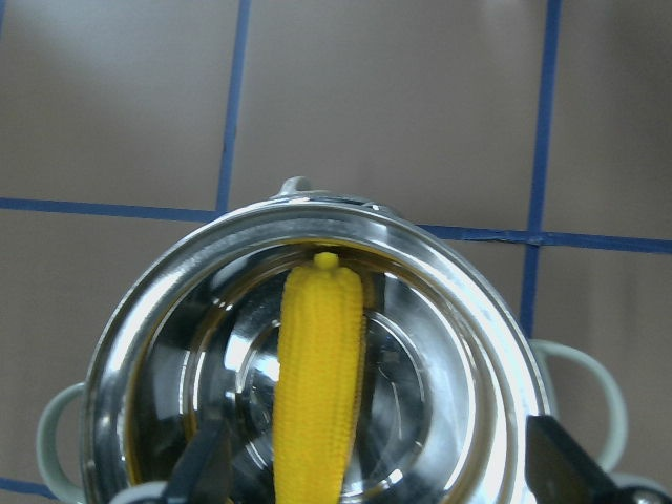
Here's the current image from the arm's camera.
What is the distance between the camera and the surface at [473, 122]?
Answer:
about 0.37 meters
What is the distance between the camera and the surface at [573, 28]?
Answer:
about 0.36 meters
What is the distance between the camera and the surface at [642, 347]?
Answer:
about 0.34 meters
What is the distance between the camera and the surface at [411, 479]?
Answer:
about 0.31 meters
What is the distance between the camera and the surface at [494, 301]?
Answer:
about 0.23 meters
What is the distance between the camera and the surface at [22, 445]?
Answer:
about 0.41 meters
